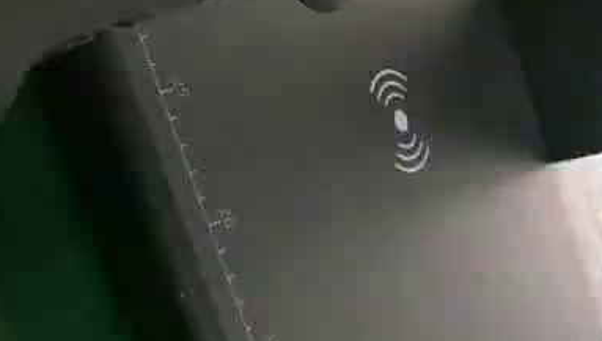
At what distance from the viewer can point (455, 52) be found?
430 mm

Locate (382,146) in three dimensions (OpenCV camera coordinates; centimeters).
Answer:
(4.5, -1.3, 36.1)

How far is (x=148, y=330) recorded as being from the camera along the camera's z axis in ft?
0.910

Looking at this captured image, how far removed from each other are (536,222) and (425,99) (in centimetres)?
14.0

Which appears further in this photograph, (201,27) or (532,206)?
(532,206)

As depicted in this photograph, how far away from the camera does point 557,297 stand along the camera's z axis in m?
0.467

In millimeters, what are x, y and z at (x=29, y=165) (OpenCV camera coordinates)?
(-95, -2, 268)

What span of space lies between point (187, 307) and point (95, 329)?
0.114 ft

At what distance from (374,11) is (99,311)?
212 mm

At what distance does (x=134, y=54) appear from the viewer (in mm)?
263

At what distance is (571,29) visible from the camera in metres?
0.430

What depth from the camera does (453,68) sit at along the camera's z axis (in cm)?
42.4

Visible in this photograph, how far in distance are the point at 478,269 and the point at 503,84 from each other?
0.143 metres

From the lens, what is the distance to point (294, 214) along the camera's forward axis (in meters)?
0.305

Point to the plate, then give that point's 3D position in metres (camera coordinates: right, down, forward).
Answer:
(393, 214), at (0.050, 0.023, 0.355)

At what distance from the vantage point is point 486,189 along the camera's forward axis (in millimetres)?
426

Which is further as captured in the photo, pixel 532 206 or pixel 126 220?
pixel 532 206
